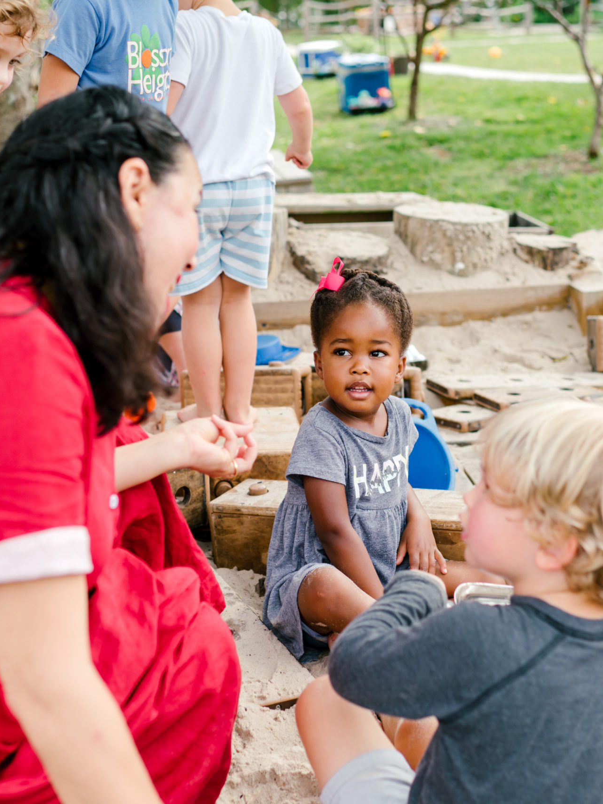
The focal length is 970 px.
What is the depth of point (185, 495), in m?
2.885
